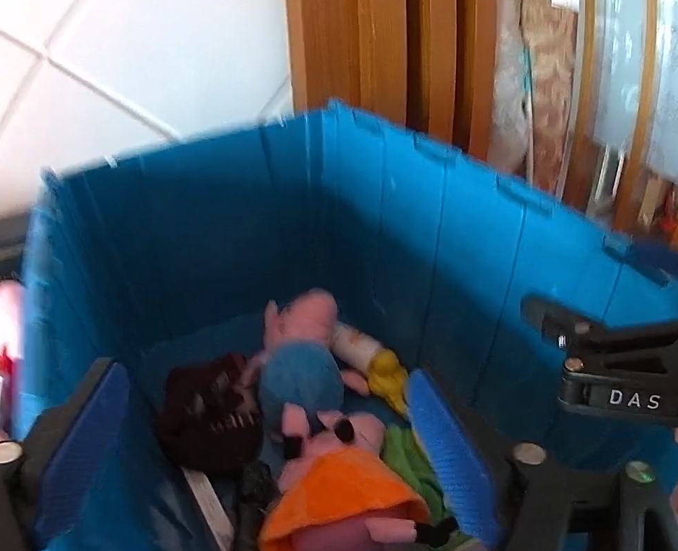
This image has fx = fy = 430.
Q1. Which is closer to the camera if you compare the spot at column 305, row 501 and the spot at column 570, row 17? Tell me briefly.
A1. The spot at column 305, row 501, it seems.

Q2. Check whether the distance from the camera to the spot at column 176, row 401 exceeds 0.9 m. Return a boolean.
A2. false

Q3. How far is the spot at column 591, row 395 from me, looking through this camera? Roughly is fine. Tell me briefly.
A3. Roughly 0.14 m.

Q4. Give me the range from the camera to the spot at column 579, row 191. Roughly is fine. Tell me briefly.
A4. 1.27 m from the camera.

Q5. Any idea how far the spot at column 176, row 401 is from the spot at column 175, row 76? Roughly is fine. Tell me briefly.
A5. They're about 0.56 m apart.

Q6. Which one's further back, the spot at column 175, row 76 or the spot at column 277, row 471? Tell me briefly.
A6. Farther: the spot at column 175, row 76

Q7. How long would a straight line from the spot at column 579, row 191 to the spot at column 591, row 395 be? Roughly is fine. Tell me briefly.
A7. About 1.38 m, straight-line.

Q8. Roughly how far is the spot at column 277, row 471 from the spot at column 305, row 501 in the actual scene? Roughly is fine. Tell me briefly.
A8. roughly 0.14 m

